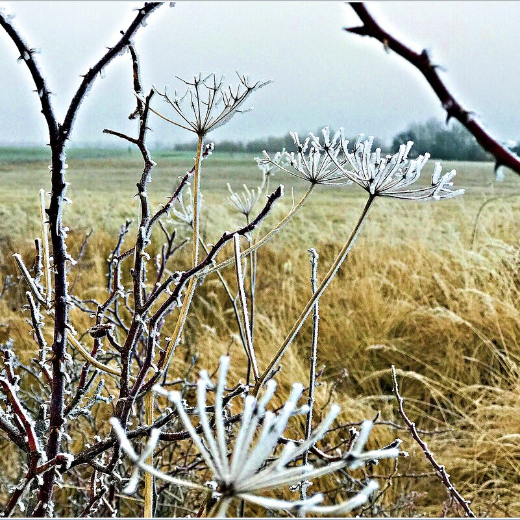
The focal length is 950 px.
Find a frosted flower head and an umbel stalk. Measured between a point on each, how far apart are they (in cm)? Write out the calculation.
Frosted flower head: at (392, 172), depth ≈ 51.0 cm
Umbel stalk: at (315, 297), depth ≈ 49.1 cm
Gap across the image ≈ 8.0 cm
Depth gap = 51.0 − 49.1 = 1.9 cm
Straight-line distance = √(gap across the image² + depth gap²) = √(8.0² + 1.9²) = 8.2 cm
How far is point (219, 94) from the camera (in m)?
0.571
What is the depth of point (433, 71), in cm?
32.5
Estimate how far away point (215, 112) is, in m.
0.571
